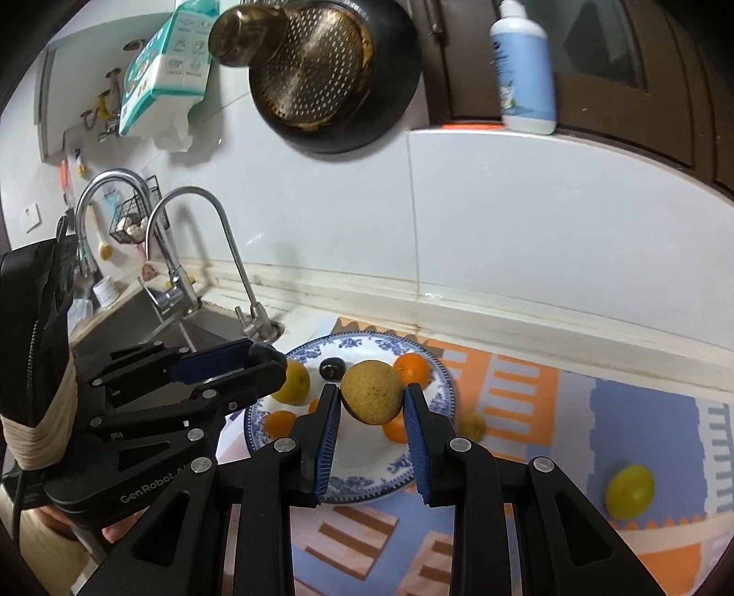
depth to the speckled yellow-brown round fruit at (372,392) = 0.11 m
the patterned mat at (528,394) distance from lens = 0.26 m
straight-line distance the speckled yellow-brown round fruit at (372,392) to the patterned mat at (528,394) = 0.23 m
